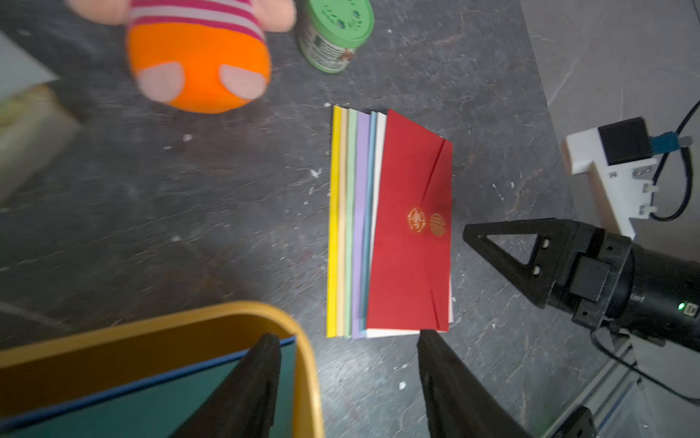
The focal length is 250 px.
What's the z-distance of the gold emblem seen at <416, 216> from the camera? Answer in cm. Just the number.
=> 29.4
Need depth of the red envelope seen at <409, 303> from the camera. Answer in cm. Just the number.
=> 27.0
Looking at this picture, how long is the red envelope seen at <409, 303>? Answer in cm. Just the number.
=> 22.9
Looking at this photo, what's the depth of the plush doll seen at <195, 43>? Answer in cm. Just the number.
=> 15.9
